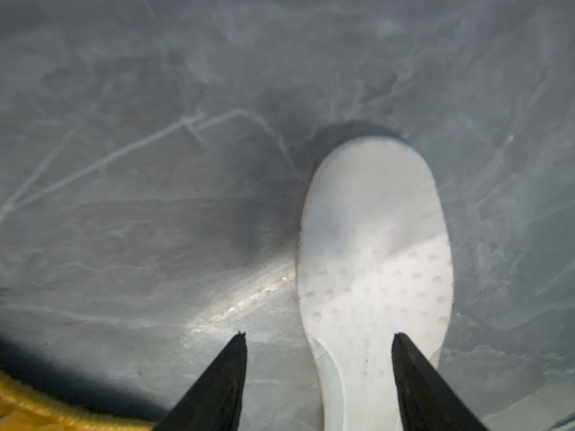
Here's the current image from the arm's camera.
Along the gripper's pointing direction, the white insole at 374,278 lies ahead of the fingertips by 0.033 m.
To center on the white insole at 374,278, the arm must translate right.
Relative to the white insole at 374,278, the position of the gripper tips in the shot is lower.
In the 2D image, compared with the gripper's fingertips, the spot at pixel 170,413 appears lower.
